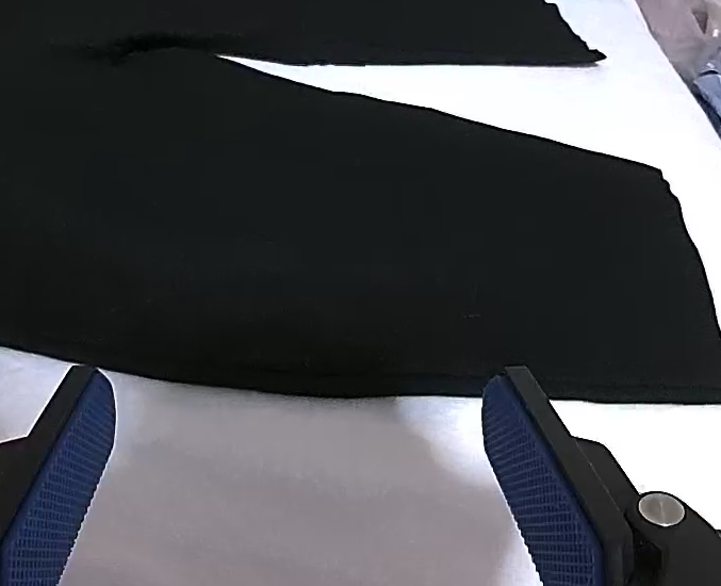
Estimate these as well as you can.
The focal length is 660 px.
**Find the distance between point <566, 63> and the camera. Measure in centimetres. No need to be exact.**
43 centimetres

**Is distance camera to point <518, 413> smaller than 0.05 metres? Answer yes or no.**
no

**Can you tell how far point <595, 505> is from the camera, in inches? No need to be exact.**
3 inches

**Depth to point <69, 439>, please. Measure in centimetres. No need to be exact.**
9 centimetres

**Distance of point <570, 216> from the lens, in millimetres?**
310 millimetres

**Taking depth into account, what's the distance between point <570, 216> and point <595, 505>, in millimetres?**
249 millimetres

